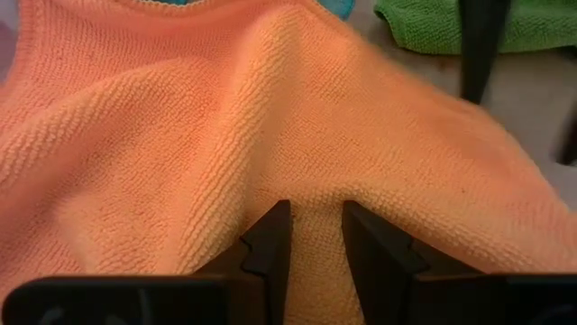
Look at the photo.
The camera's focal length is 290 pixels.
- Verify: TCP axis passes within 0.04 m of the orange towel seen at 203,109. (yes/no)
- No.
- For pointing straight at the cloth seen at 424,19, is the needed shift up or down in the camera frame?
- Up.
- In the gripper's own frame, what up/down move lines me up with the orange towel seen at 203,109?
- 0.036 m up.
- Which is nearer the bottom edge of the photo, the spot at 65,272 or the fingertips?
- The spot at 65,272.
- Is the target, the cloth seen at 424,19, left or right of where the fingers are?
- Right.
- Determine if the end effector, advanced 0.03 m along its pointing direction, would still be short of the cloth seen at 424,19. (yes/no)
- Yes.
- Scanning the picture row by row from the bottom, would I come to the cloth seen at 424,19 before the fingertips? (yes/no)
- No.
